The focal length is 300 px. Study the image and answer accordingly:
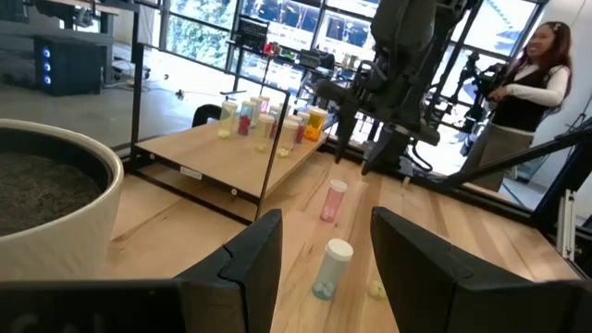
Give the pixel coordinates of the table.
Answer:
[408,214]

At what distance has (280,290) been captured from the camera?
12.45 inches

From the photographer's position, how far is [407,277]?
0.077 m

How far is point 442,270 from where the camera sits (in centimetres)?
6.2

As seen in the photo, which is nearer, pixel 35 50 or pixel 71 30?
pixel 35 50

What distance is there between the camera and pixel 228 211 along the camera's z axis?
408 mm

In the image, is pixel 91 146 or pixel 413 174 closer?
pixel 91 146

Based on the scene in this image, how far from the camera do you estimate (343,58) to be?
344.1 centimetres

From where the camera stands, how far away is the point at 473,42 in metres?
3.380

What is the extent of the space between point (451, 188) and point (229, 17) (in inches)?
142.09

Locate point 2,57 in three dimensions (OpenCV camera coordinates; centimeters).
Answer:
(-236.2, -89.3, 236.7)

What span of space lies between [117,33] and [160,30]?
1.825 ft

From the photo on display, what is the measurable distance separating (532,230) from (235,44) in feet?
11.553

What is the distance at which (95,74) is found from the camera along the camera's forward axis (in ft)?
8.606

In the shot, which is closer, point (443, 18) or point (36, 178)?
point (36, 178)

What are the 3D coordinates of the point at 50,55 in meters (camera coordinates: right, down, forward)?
(-1.867, -0.863, 2.222)

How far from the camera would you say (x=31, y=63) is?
238.3 cm

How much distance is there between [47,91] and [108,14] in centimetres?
99.8
